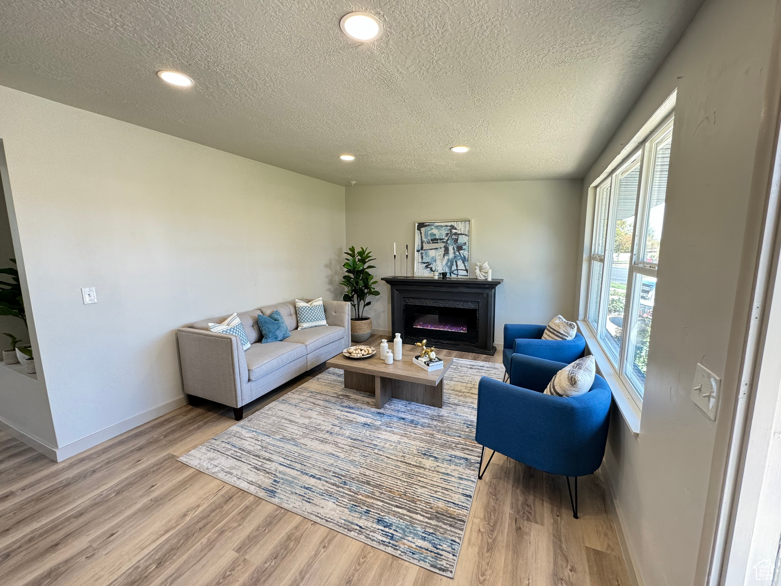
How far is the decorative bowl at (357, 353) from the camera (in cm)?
315.6
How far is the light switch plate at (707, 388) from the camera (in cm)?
92.2
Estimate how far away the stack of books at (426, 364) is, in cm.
283.6
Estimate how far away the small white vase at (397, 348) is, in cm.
307.8
